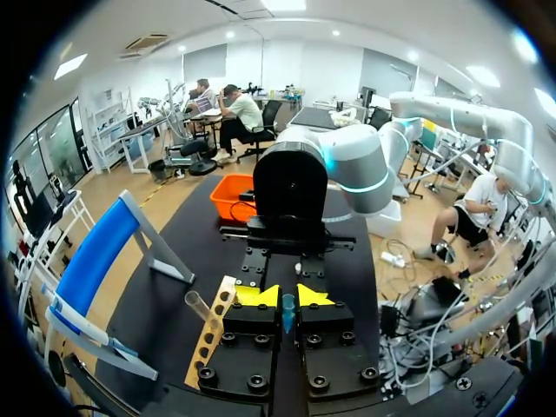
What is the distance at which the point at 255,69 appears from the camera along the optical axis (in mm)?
3727

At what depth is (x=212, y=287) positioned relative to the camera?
41.2 cm

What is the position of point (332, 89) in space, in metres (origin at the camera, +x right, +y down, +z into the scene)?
(1.182, -3.352, 3.897)

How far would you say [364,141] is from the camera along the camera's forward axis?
0.247 meters

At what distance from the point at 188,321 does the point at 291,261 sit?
309 mm

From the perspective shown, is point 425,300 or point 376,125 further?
point 376,125

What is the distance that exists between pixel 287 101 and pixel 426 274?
145.12 inches

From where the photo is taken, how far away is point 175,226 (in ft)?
1.806

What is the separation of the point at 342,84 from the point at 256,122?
10.956ft

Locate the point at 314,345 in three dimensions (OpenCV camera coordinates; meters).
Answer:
(0.011, 0.053, 0.063)

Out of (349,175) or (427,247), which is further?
(427,247)

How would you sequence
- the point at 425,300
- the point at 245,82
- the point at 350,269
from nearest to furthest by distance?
the point at 350,269 < the point at 425,300 < the point at 245,82

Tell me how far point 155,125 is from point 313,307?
3250mm

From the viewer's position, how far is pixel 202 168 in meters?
1.674

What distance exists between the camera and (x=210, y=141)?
8.866ft

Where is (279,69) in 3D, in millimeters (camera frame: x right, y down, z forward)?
(-207, -3865, 3686)

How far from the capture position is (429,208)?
2050 millimetres

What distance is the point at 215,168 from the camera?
1717 mm

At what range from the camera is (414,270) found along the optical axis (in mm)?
1308

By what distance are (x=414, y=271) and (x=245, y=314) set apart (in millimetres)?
1731

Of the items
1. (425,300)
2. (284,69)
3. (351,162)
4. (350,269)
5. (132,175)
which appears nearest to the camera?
(351,162)

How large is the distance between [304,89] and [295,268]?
498.5 centimetres

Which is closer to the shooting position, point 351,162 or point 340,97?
point 351,162
